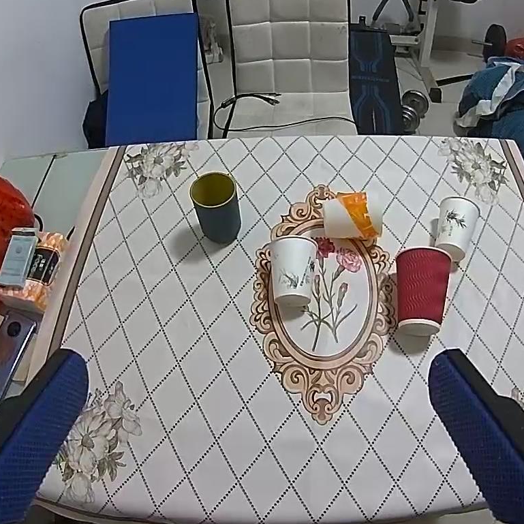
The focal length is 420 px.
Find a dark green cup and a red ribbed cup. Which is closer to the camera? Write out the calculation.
Dark green cup: pixel (212, 192), depth ≈ 65.9 cm
Red ribbed cup: pixel (424, 266), depth ≈ 55.7 cm
Comparison: 55.7 < 65.9
Closer: red ribbed cup
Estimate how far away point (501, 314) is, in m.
0.576
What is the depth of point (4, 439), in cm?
7.3
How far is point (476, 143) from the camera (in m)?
0.805
